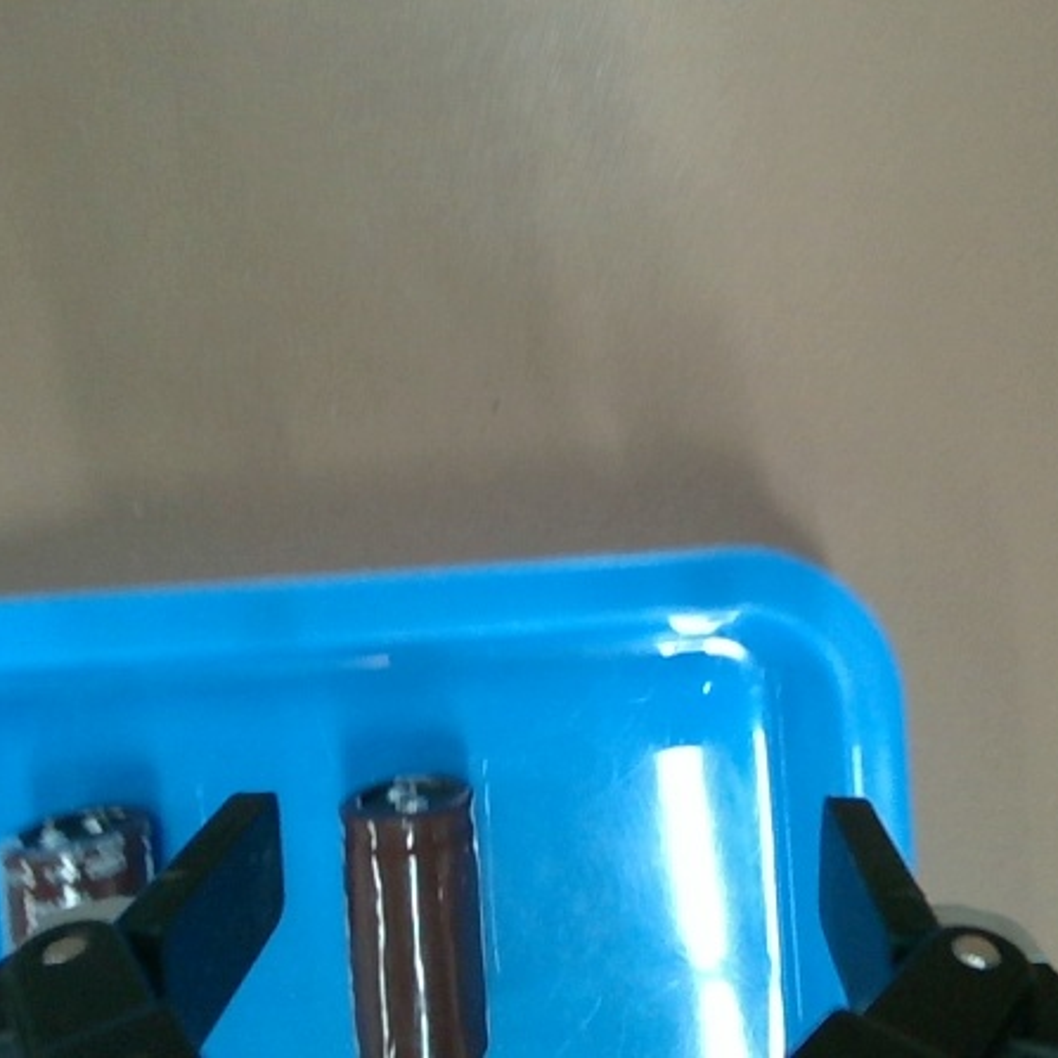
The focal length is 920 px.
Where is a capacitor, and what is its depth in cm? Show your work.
Location: (410, 914)
Edge pixels: (348, 922), (480, 914)
Apparent size = sqrt((480 - 348)**2 + (922 - 914)**2) = 132 px
Real size ~ 2.8 cm
Distance = focal length * real size / apparent size = 920 * 2.8 / 132 = 19.5 cm
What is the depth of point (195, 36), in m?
0.219
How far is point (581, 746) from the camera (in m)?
0.224
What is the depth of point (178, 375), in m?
0.220
